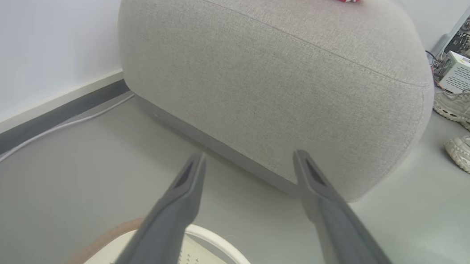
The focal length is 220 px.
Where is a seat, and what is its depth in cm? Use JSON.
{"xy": [280, 73], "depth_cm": 29.9}
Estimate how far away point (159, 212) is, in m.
0.075
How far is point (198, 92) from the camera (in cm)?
37.6
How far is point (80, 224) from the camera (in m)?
0.364
